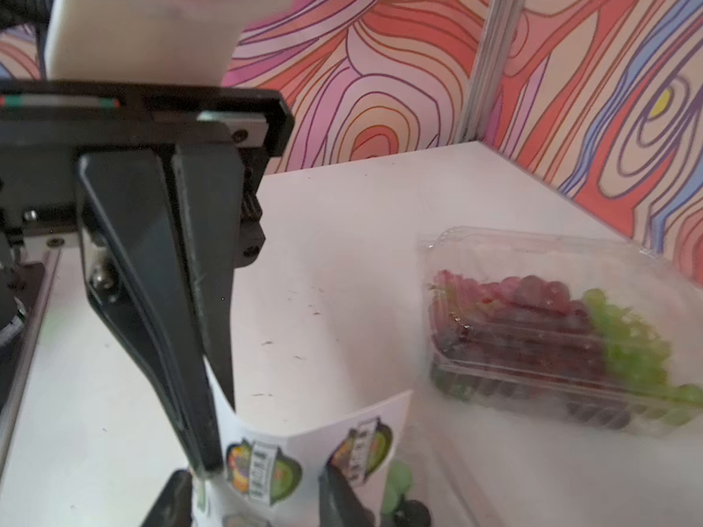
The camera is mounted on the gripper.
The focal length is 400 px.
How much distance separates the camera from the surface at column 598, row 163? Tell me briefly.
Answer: About 65.9 cm.
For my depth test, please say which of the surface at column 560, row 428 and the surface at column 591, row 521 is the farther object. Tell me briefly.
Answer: The surface at column 560, row 428 is deeper.
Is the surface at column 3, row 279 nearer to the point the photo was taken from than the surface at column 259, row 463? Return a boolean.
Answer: false
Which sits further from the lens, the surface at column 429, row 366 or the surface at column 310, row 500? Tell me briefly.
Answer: The surface at column 429, row 366 is further away.
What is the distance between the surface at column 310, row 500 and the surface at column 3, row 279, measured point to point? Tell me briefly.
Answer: My estimate is 41.3 cm.
